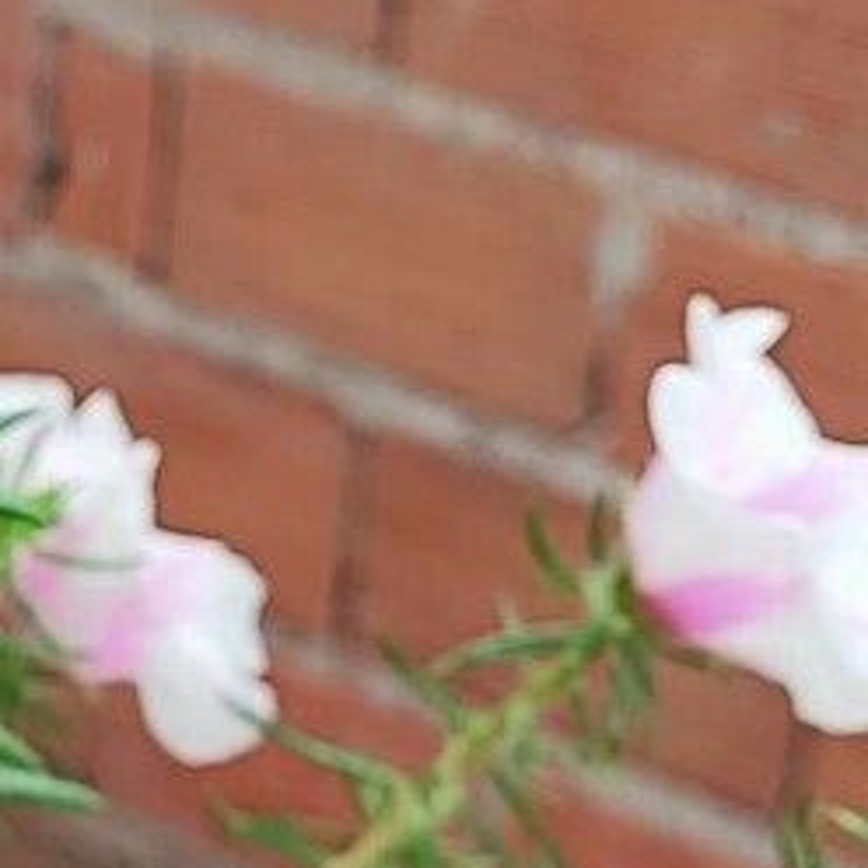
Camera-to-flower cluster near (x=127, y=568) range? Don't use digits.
thirty-nine centimetres
